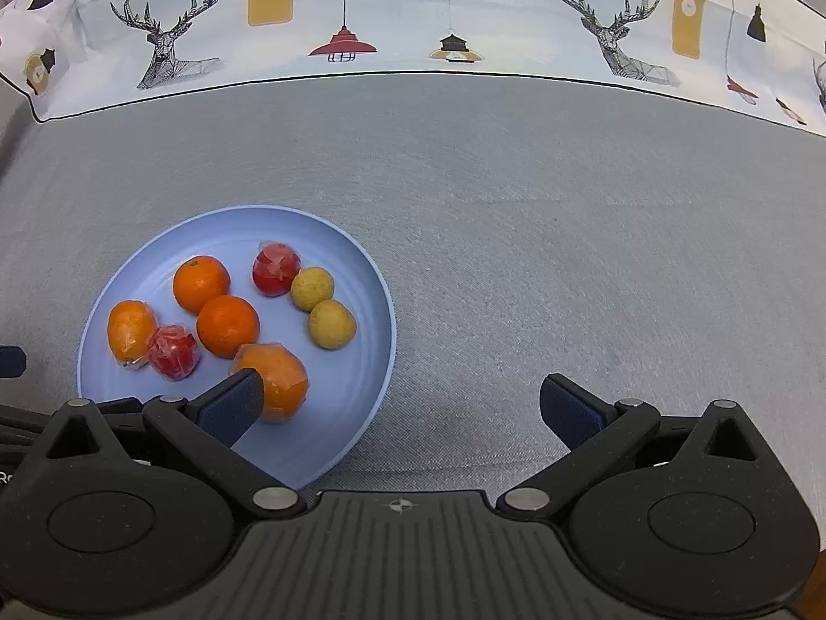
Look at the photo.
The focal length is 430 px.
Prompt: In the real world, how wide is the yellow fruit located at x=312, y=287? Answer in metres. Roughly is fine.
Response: 0.03 metres

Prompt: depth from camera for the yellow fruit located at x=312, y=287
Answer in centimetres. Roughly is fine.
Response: 24 centimetres

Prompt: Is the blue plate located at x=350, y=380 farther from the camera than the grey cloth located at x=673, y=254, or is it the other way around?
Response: the grey cloth

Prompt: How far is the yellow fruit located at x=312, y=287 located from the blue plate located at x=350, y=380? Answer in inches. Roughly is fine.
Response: 2 inches

